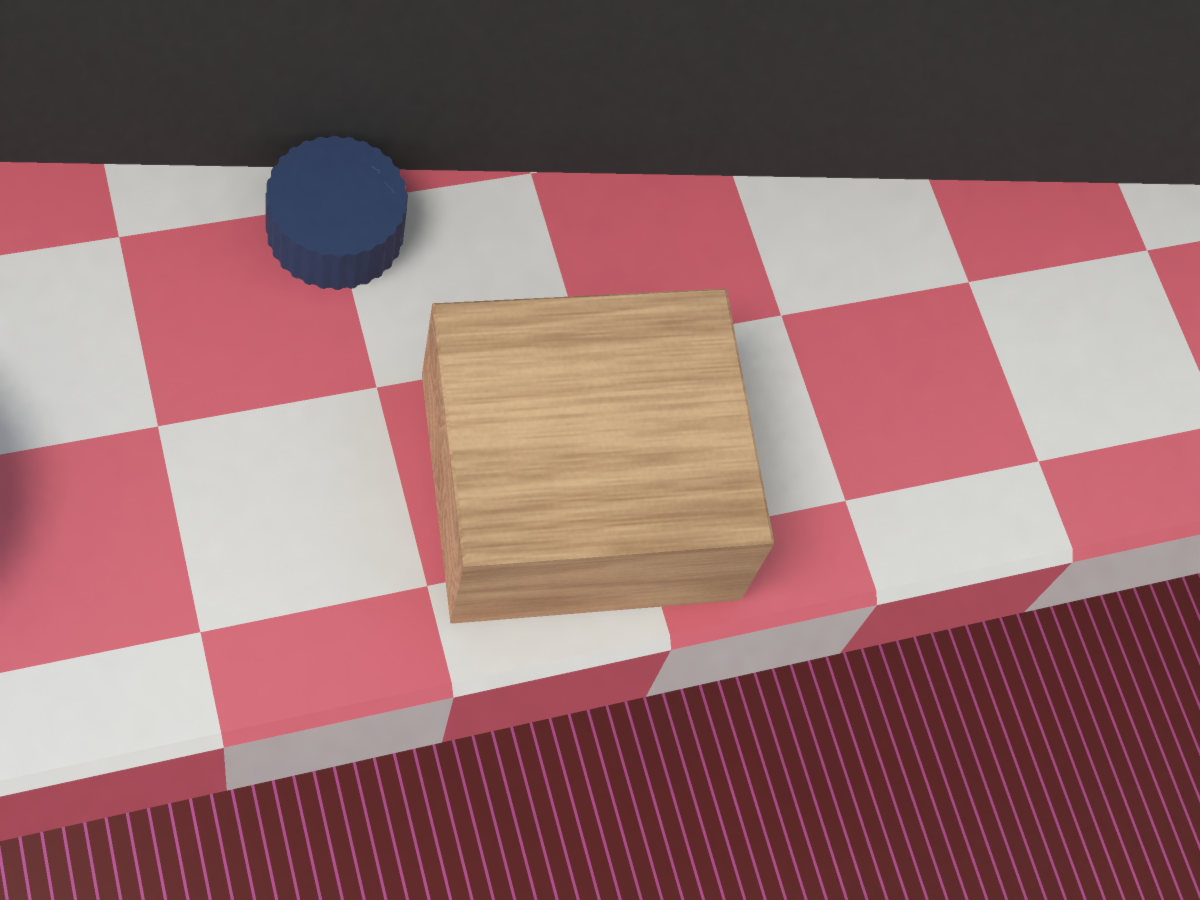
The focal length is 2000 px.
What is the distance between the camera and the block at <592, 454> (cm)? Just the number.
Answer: 32.6
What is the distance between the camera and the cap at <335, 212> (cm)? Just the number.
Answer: 35.6
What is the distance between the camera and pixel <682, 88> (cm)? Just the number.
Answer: 35.9
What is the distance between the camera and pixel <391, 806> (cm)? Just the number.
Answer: 116.9
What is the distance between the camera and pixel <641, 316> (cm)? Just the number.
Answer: 33.9
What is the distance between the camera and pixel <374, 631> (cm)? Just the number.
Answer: 33.7
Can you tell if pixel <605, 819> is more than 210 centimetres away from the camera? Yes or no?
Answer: No
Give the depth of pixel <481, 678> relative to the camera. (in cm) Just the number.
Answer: 33.6
